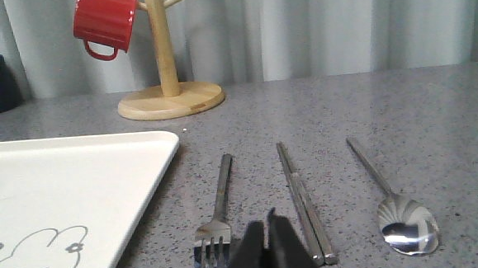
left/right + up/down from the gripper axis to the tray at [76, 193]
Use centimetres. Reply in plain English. The gripper should go 17 centimetres to the left and 10 centimetres down.
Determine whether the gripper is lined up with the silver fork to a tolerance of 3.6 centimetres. no
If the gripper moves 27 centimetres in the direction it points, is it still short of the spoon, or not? no
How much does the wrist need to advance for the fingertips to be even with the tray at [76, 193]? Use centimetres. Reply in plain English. About 22 centimetres, forward only.
